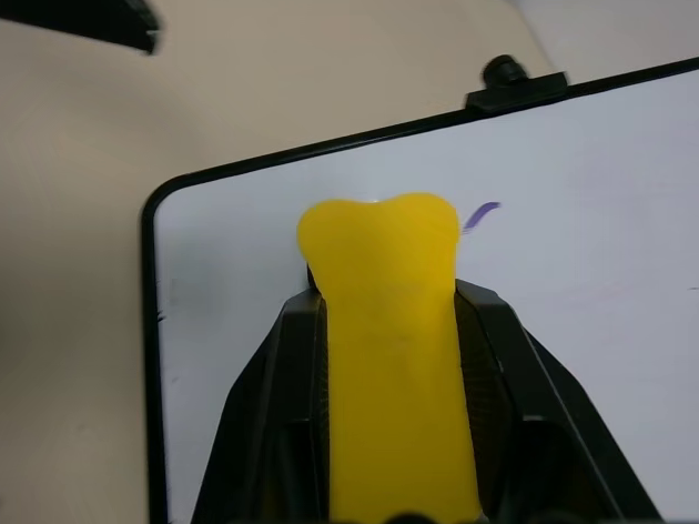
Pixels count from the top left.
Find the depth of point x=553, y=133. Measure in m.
about 0.128 m

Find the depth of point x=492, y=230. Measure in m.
about 0.117 m

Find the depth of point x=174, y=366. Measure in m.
about 0.104 m

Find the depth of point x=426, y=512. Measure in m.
about 0.073 m

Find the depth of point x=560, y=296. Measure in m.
about 0.109 m

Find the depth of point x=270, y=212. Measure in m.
about 0.120 m

